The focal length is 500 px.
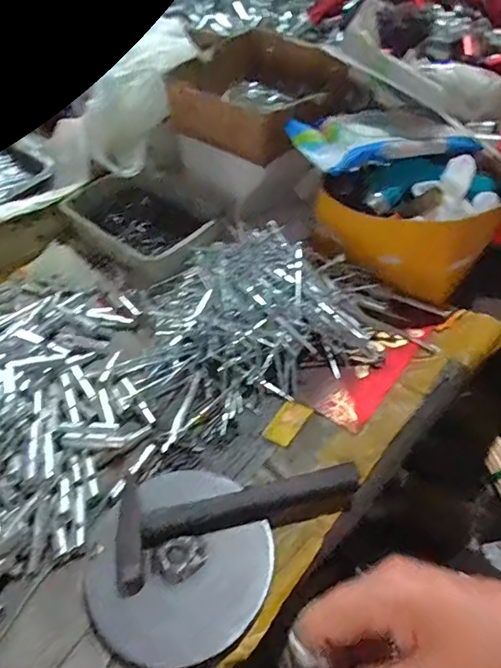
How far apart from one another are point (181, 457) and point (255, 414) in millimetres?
72

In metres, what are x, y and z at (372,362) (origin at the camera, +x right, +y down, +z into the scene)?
(0.111, 0.026, 0.454)

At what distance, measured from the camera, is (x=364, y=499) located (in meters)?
0.371

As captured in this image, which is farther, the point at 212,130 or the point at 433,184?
the point at 212,130

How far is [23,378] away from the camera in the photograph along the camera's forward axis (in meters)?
0.445

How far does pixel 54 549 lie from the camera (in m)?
0.355

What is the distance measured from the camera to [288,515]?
14.13 inches

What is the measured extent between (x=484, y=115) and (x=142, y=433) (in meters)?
0.626

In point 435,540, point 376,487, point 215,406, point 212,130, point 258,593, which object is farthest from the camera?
point 435,540

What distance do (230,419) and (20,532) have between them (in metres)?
0.175

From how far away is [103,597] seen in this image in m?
0.327

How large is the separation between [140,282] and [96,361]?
10.6 centimetres

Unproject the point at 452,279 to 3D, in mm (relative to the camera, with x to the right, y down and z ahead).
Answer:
(187, -50, 461)

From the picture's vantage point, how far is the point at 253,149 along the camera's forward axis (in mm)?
534

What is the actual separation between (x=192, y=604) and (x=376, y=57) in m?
0.660

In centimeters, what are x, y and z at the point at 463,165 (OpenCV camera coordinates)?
(20.5, -16.2, 48.0)

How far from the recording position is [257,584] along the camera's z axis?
0.331 metres

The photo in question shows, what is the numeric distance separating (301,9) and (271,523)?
2.839 ft

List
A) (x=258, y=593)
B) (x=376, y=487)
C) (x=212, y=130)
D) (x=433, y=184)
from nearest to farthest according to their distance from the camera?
(x=258, y=593)
(x=376, y=487)
(x=433, y=184)
(x=212, y=130)

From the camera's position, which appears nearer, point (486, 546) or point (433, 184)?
point (433, 184)

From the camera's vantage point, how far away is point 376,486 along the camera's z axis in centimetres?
37.8

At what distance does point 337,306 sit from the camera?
0.470 meters

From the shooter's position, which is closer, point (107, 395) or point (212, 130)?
point (107, 395)
